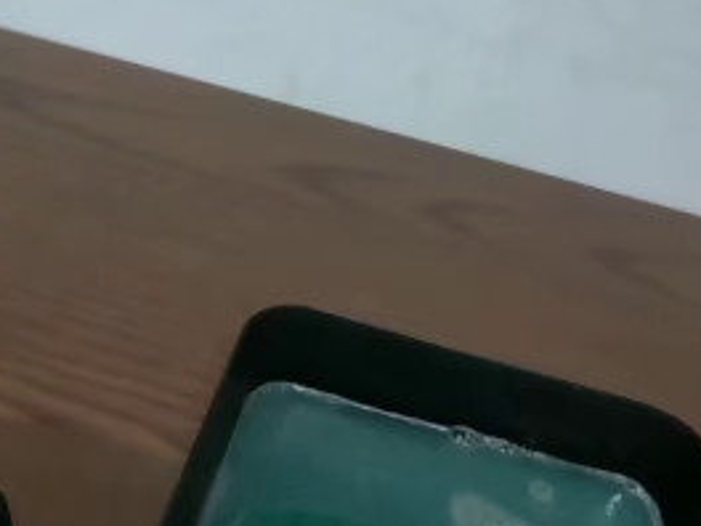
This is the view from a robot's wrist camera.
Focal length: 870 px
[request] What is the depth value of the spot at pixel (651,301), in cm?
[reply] 50.5
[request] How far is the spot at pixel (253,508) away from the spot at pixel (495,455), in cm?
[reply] 10.5
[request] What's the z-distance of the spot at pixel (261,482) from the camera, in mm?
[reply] 311
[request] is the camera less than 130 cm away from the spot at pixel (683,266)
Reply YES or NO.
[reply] YES
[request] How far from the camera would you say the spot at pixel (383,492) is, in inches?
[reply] 12.7
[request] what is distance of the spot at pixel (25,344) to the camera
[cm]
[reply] 35.3
